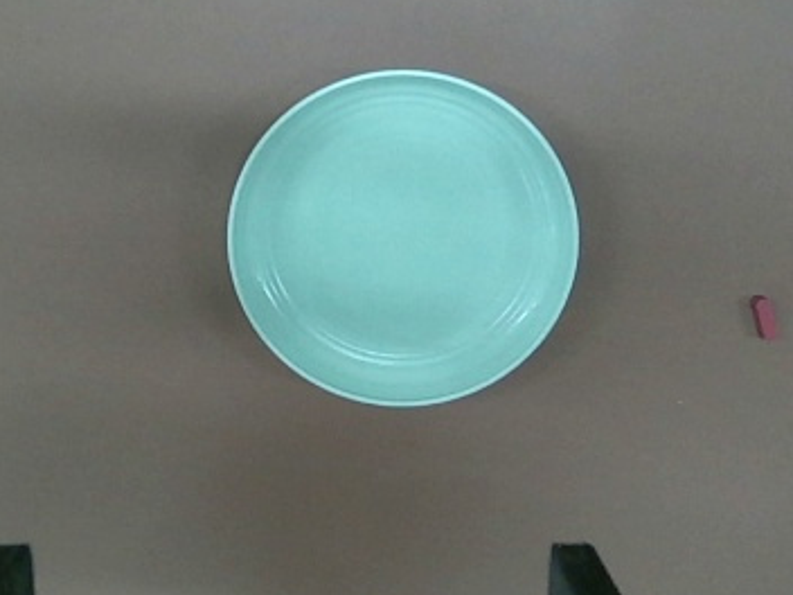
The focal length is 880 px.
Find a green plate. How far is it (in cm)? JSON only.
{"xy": [404, 217], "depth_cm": 50.9}
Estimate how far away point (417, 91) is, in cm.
48.1
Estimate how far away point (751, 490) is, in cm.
55.5
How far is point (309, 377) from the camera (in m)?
0.516
